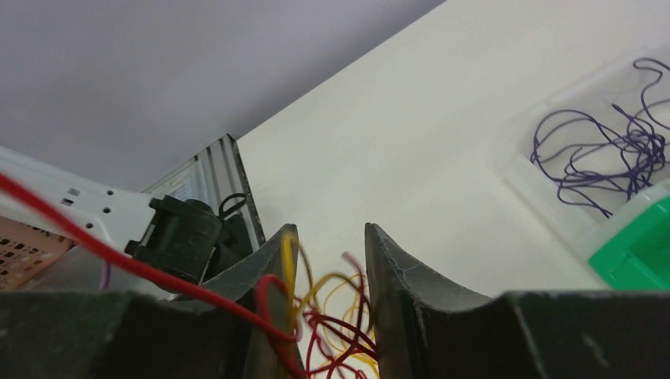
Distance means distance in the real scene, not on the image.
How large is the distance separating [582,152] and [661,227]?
121mm

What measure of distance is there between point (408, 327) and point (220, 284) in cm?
4.6

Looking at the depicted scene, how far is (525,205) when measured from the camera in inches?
13.36

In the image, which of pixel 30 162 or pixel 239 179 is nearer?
pixel 30 162

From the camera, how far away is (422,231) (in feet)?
1.219

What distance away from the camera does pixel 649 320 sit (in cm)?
3.2

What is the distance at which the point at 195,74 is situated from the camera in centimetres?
56.6

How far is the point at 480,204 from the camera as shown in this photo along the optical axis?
0.360 m

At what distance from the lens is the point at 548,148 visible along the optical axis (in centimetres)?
32.9

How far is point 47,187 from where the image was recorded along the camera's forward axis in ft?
0.942

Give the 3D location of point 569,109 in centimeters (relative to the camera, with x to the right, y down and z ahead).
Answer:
(21.2, -7.3, 30.5)

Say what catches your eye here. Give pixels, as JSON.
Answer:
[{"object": "clear tray", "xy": [521, 178]}]

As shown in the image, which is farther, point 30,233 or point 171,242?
point 30,233

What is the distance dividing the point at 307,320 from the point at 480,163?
0.857 feet

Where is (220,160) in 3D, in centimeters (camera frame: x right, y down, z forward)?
(-20.3, -5.4, 61.1)

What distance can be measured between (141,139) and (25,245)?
0.923ft

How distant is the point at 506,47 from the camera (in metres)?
0.470

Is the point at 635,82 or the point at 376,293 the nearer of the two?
the point at 376,293
